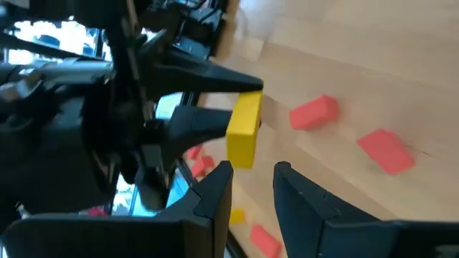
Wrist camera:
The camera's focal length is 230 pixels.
<question>Would a person carrying the red block at pixel (x=381, y=143) over to the yellow block at pixel (x=244, y=122) have to move it toward the right or the left side of the photo?
a. right
b. left</question>
<answer>b.</answer>
<question>Fingers open to 4 cm. Is the yellow block at pixel (x=244, y=122) narrow enough for them?
a. No
b. Yes</question>
<answer>b.</answer>
<question>So the gripper opens to 7 cm. Is the red block at pixel (x=381, y=143) narrow enough for it?
a. No
b. Yes</question>
<answer>b.</answer>
